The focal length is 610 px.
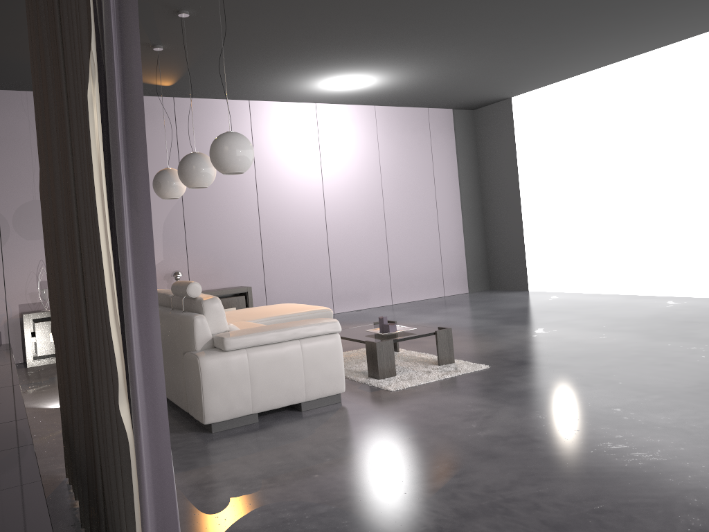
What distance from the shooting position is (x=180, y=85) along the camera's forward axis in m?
7.17

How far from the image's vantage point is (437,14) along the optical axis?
557 centimetres

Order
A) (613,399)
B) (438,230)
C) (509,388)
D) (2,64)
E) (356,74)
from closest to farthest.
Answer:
(613,399), (509,388), (2,64), (356,74), (438,230)

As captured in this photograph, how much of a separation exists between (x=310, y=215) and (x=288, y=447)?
18.4 feet

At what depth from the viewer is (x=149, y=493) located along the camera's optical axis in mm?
1848

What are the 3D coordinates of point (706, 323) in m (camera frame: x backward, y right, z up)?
(-5.51, 3.16, -0.79)

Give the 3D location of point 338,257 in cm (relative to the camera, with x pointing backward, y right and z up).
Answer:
(-876, -22, -31)

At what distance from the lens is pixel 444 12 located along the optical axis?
554 cm

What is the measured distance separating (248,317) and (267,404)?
2.01 meters

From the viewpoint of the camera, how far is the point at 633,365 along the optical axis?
13.9 ft

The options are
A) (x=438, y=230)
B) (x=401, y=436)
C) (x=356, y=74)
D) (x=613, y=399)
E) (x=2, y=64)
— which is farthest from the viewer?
(x=438, y=230)

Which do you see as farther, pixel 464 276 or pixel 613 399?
pixel 464 276

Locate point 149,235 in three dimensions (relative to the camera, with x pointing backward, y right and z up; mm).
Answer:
(-1859, -620, -1)

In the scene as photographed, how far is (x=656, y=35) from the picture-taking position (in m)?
6.84

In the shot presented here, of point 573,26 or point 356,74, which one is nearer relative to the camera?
point 573,26

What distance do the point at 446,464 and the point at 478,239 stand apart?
765cm

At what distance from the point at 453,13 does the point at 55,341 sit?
4340 mm

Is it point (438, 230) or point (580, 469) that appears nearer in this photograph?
point (580, 469)

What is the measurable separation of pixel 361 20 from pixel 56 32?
394 centimetres

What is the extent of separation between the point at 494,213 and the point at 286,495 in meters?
8.00

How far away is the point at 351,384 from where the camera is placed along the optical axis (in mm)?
4400

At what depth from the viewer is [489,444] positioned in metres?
2.93

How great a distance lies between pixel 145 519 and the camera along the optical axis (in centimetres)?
181
